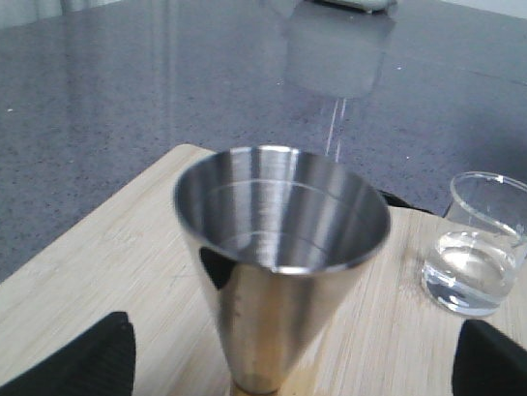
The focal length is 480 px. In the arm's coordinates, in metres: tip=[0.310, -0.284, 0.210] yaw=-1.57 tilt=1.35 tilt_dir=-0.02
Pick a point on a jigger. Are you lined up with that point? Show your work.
Jigger: pixel (280, 281)
Where the gripper would land, going straight down: (297, 348)
Gap right in the picture ≈ -0.007 m
Gap up in the picture ≈ -0.008 m, after correcting for the viewing angle (in raw pixels, the point is above the landing spot)
Picture right, in the arm's axes = (cos(yaw), sin(yaw)) = (cos(-1.57), sin(-1.57)) = (0.001, -1.000)
Picture up, in the arm's axes = (-sin(yaw), cos(yaw)) = (1.000, 0.001)
Move = gap right × picture right + gap up × picture up = -0.007 × (0.001, -1.000) + (-0.008) × (1.000, 0.001) = (-0.008, 0.007) m
New position = tip + move = (0.310, -0.284) + (-0.008, 0.007) = (0.302, -0.277) m
Length of the move = √((-0.008)² + 0.007²) = 0.011 m
Lined up (within 0.02 m)? 0.011 < 0.02, so yes
